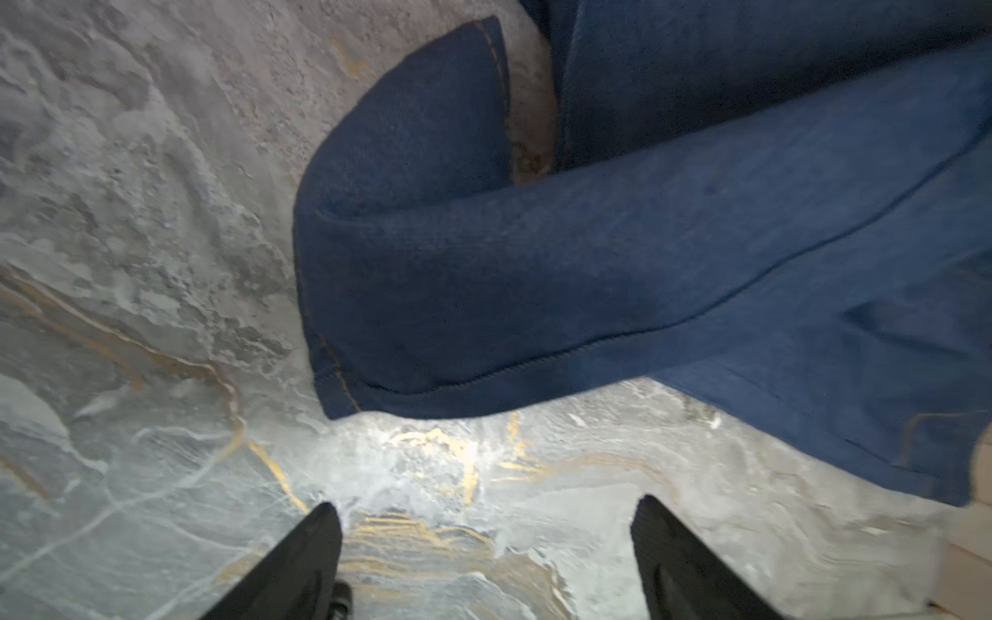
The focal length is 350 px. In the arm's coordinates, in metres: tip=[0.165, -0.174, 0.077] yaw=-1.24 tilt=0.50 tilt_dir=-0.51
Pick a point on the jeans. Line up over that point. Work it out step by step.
Jeans: at (745, 248)
Spot straight below the gripper: (434, 419)
Offset right in the image: about 0.049 m
Offset up in the image: about 0.067 m
Image right, in the arm's axes = (cos(yaw), sin(yaw)) = (cos(-1.24), sin(-1.24)) = (0.325, -0.946)
Image up, in the arm's axes = (-sin(yaw), cos(yaw)) = (0.946, 0.325)
Move = offset right * image right + offset up * image up = 0.049 * (0.325, -0.946) + 0.067 * (0.946, 0.325) = (0.079, -0.025) m
Goal = tip + move = (0.165, -0.174) + (0.079, -0.025) = (0.244, -0.199) m
Length of the move = sqrt(0.079^2 + (-0.025)^2) = 0.083 m
Lined up to begin with (within 0.02 m)? 0.083 >= 0.02, so no
